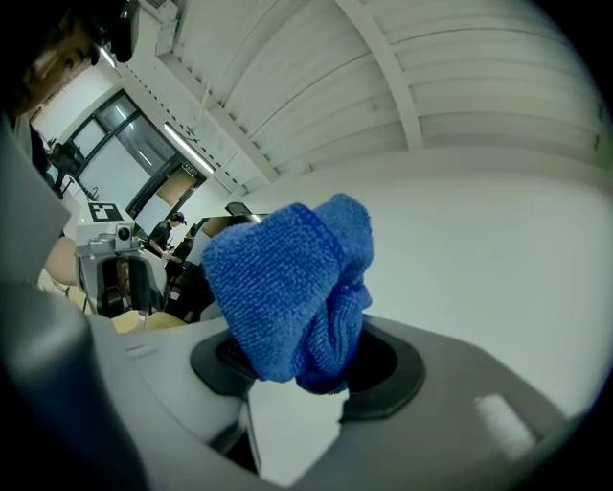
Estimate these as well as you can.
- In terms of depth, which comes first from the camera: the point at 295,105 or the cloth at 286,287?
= cloth at 286,287
